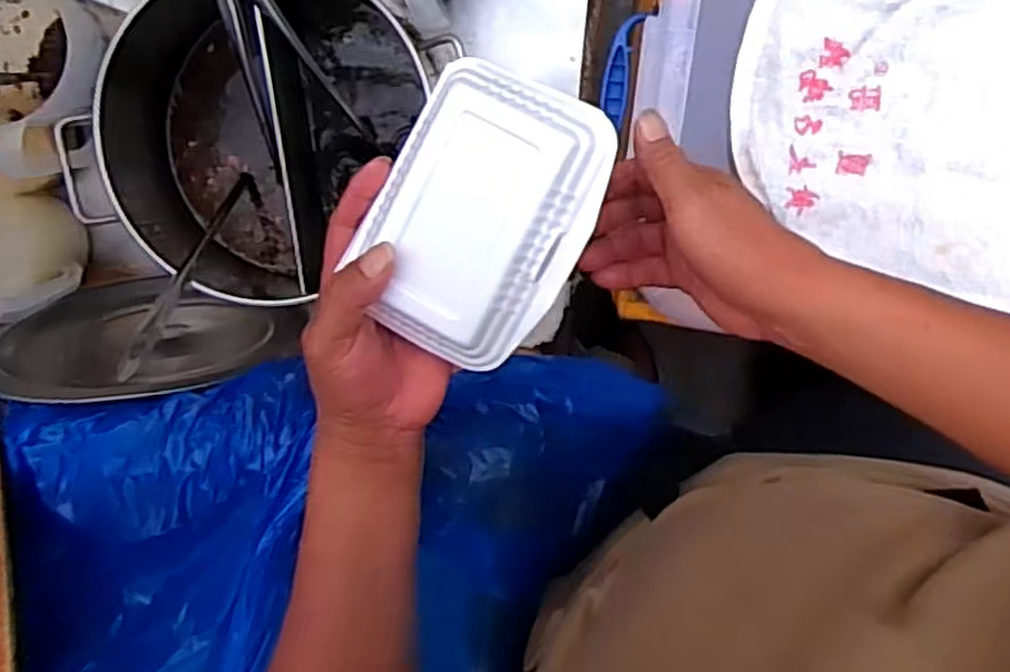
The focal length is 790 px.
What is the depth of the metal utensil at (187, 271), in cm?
72.3
